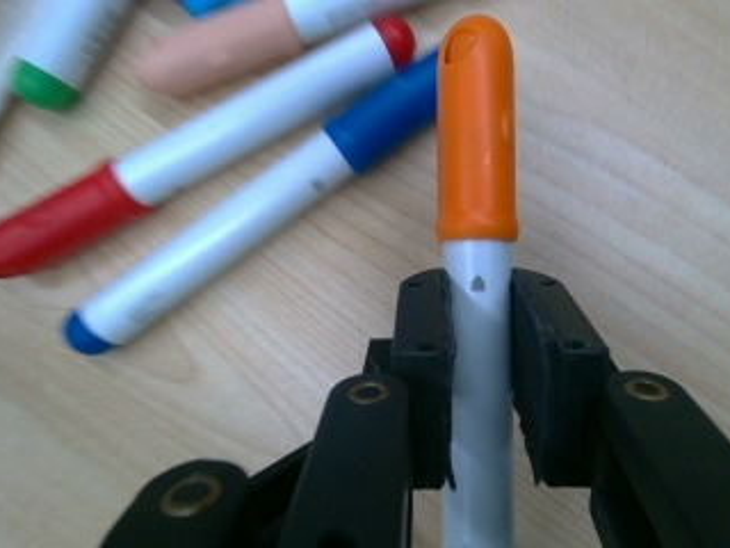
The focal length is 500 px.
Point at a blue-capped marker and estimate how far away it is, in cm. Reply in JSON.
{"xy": [386, 117], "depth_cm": 13.6}
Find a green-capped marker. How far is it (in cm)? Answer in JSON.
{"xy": [42, 87], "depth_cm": 14.1}
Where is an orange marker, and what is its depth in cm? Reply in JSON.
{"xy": [477, 229], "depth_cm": 9.4}
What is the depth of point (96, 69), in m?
0.153
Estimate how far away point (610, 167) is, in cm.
14.6
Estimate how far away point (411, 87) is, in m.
0.137
